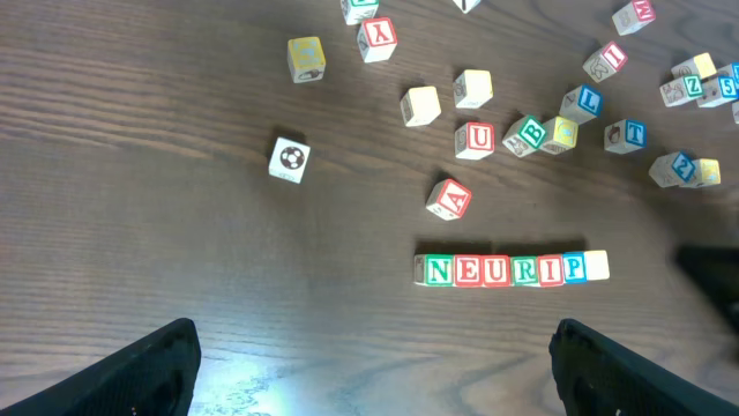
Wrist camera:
Which side of the red-faced cube located at (476, 133) needs a block so the yellow-faced cube located at (306, 59) can't slide sideways into it, left or right, from the camera's view?

left

If the red-faced cube located at (476, 133) were turned to face the yellow-faced cube located at (306, 59), would it be facing to the right or left in the photo?

left

